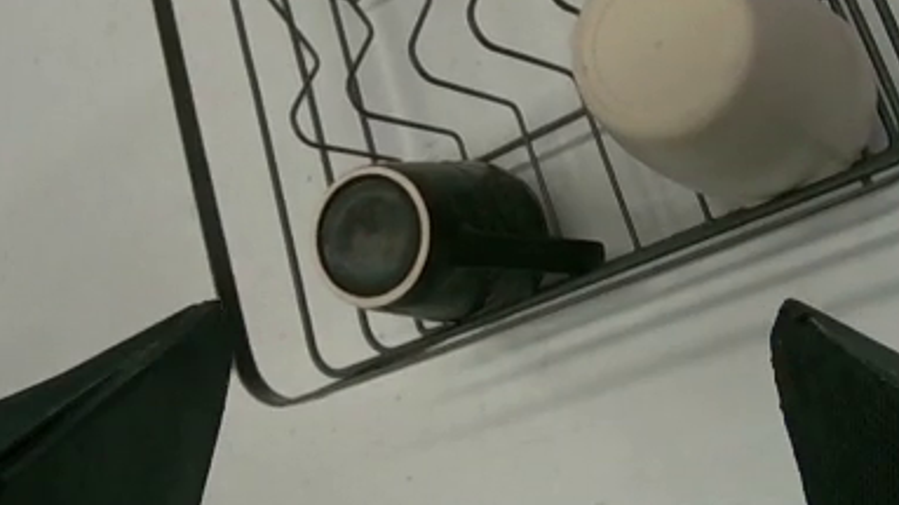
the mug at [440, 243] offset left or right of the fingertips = left: 0.020 m
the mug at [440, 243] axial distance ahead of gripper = 0.099 m
